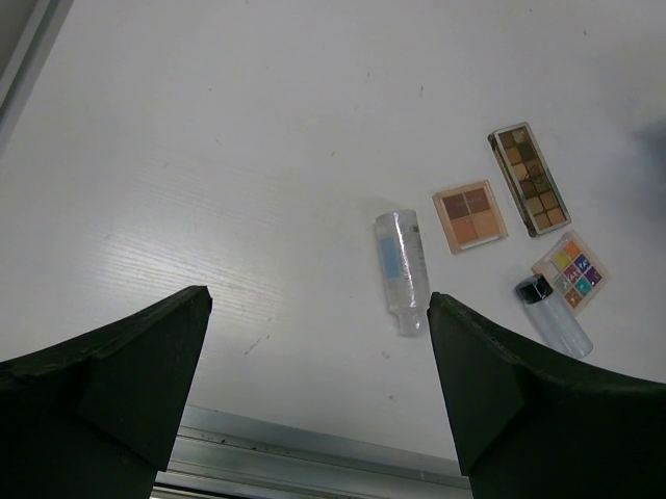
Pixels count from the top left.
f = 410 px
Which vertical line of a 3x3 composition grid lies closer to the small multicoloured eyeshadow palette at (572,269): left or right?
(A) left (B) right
B
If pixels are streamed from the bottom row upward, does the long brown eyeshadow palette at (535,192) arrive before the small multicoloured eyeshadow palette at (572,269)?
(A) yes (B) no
B
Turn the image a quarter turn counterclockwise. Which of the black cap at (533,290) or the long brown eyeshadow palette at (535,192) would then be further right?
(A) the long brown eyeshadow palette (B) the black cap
B
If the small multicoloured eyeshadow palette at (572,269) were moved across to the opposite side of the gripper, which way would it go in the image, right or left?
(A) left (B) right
A
